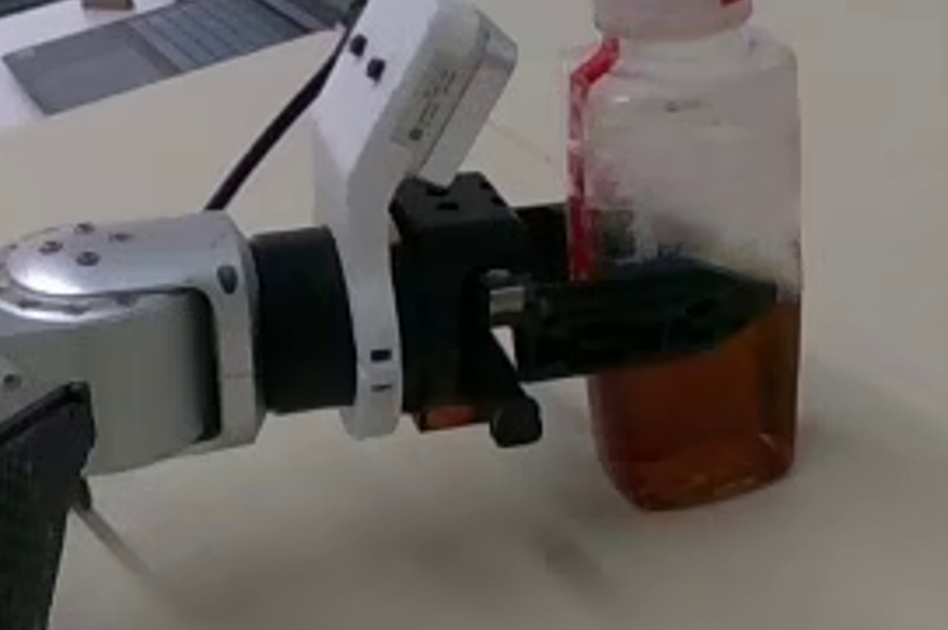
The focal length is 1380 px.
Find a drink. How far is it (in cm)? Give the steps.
Location: (694, 418)
Opposite edges: (603, 464), (796, 380)
Apparent size = √((796 - 603)² + (464 - 380)²) = 210 px
Real size ≈ 5.8 cm
Distance = focal length · real size / apparent size = 1380 · 5.8 / 210 = 38.1 cm
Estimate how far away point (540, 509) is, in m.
0.40
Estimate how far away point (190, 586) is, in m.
0.39
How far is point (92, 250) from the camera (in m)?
0.33
